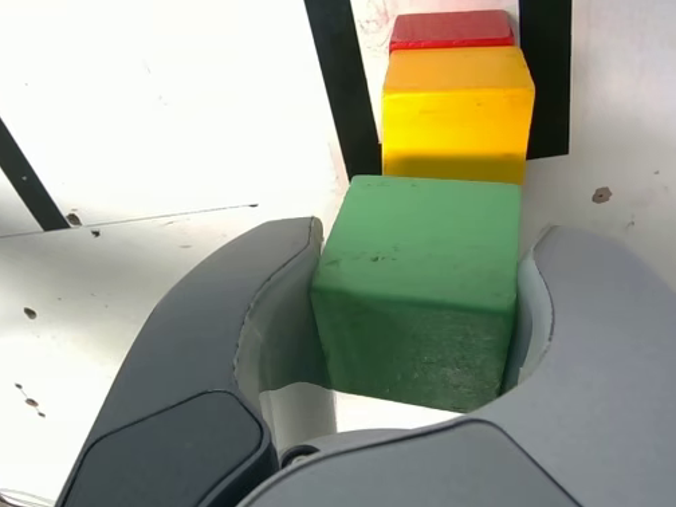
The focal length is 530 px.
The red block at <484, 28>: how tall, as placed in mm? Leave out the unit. 41
